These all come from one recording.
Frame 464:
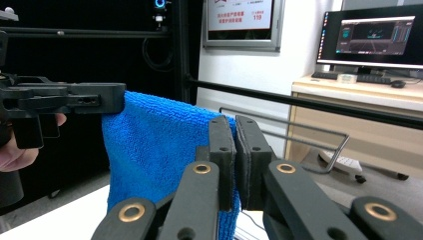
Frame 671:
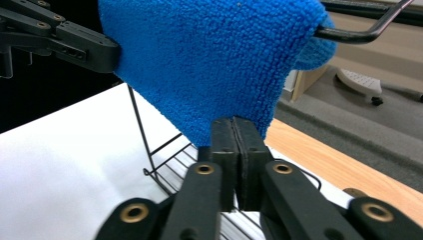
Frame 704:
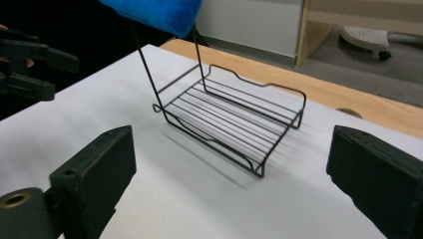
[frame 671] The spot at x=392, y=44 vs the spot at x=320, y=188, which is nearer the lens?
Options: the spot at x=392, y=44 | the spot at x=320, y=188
the spot at x=320, y=188
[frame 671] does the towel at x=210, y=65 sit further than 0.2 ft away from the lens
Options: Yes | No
Yes
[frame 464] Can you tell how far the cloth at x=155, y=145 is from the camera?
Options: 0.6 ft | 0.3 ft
0.6 ft
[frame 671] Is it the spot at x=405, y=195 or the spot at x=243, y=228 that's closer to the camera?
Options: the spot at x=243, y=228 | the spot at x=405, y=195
the spot at x=243, y=228
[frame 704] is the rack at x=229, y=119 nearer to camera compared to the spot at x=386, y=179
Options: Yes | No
No
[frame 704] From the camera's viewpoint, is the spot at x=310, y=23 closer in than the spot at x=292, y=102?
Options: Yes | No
No
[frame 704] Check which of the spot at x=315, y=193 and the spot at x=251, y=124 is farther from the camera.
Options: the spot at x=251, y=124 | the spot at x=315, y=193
the spot at x=251, y=124
